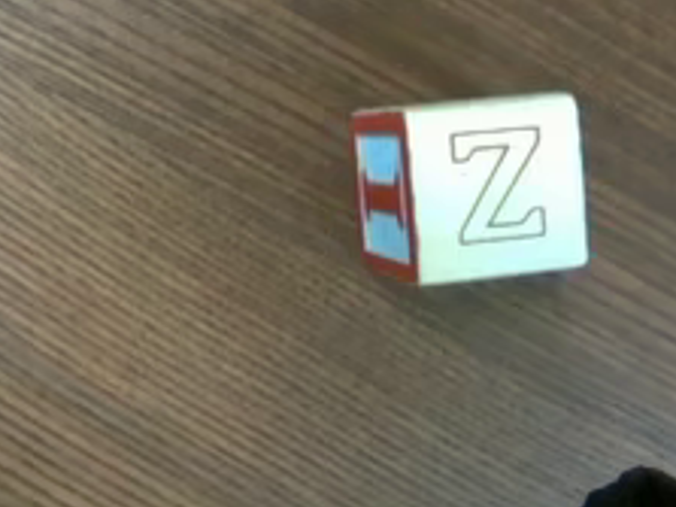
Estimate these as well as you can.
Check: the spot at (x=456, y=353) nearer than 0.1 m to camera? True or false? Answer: False
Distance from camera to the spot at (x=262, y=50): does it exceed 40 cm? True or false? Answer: False
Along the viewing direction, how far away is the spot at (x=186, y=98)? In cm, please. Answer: 18.6 cm
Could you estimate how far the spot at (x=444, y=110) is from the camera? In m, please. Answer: 0.169 m
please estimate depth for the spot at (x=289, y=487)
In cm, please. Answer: 20.1 cm
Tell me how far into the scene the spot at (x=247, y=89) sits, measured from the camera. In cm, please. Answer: 18.9 cm
